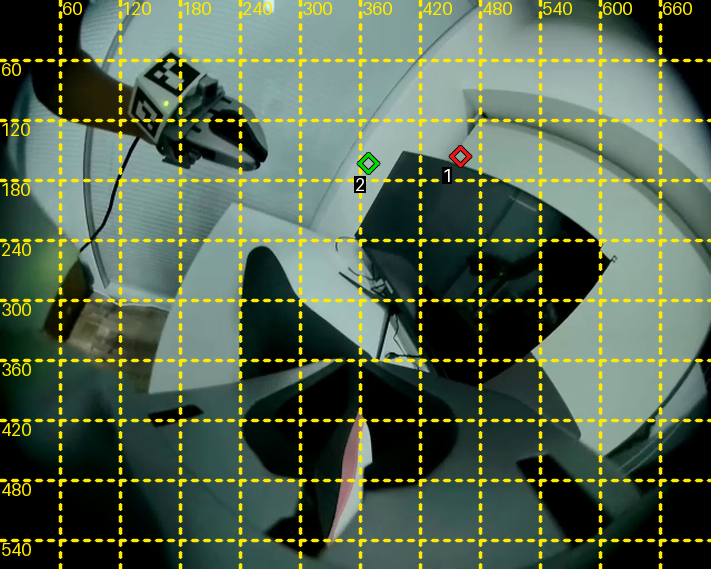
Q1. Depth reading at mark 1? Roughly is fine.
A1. Estimated at 633 mm.

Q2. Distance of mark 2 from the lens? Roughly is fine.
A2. Mark 2 sits about 634 mm away.

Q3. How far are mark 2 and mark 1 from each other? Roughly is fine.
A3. Estimated: 472 mm.

